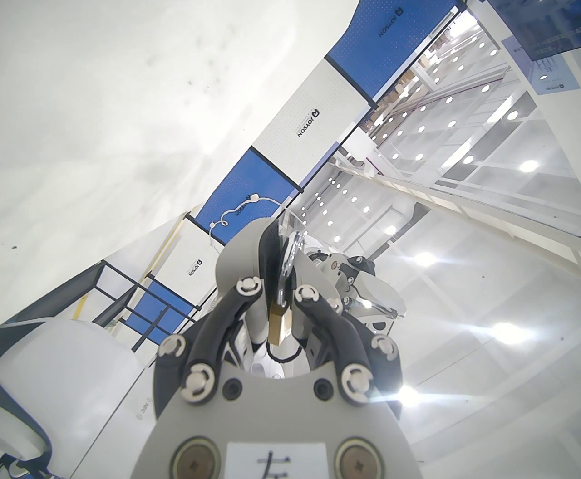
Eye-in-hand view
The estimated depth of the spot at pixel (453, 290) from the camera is 6.276 meters.
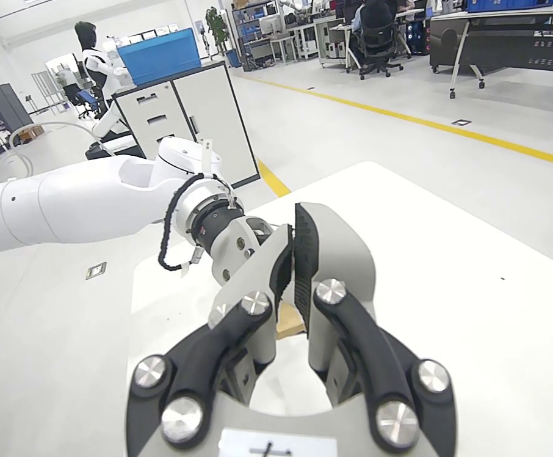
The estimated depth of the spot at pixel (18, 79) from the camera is 5.388 meters.
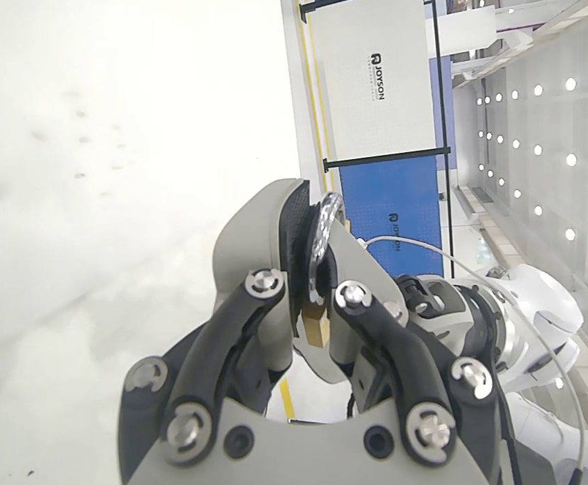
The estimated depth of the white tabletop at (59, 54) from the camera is 0.204 meters.
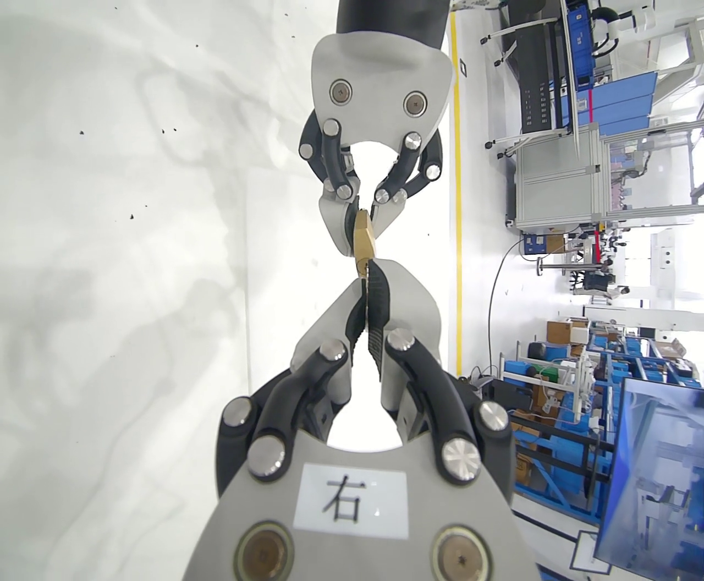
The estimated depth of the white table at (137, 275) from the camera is 0.196 meters.
